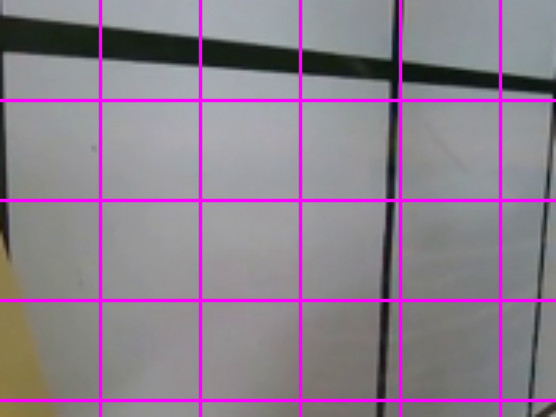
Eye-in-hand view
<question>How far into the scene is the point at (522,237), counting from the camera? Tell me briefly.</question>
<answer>I'd estimate 24.7cm.</answer>
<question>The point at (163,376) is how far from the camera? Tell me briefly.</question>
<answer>12.3cm or so.</answer>
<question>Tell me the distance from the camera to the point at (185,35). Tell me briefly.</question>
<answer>12.3cm, roughly.</answer>
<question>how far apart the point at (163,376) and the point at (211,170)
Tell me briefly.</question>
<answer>3.1cm or so.</answer>
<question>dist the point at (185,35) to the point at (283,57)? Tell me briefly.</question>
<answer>Close to 2.5cm.</answer>
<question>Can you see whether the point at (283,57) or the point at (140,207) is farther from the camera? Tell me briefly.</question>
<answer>That's the point at (283,57).</answer>
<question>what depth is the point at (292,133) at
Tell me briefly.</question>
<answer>Roughly 14.7cm.</answer>
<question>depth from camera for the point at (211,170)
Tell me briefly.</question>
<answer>12.9cm from the camera.</answer>
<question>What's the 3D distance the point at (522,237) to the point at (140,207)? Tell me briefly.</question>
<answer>Straight line: 15.6cm.</answer>
